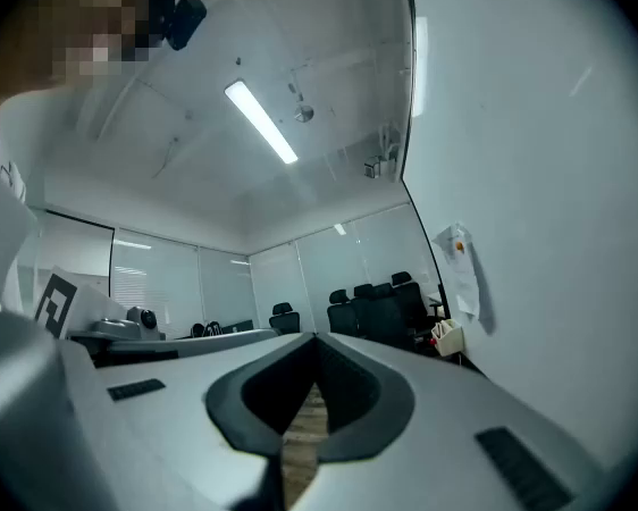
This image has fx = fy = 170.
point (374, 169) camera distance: 2.70 m
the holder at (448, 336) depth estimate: 0.55 m
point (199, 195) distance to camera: 2.63 m
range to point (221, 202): 3.16 m
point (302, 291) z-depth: 3.07 m
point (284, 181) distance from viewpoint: 3.32 m
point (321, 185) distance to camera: 3.14 m
